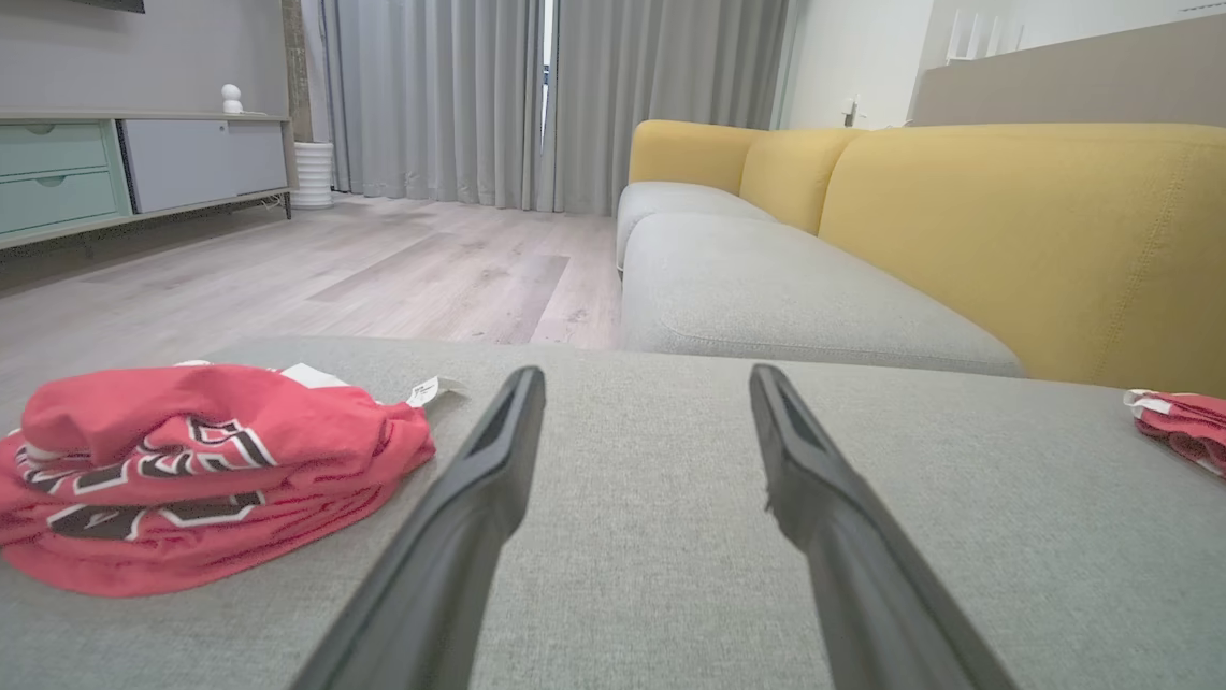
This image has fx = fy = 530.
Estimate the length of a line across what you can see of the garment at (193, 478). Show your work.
True size ≈ 9.6 cm
Edges: (187, 367), (199, 583)
Apparent size = √((199 - 187)² + (583 - 367)²) = 216 px
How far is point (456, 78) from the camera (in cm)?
344.7
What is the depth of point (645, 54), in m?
3.46
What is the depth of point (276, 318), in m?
1.46
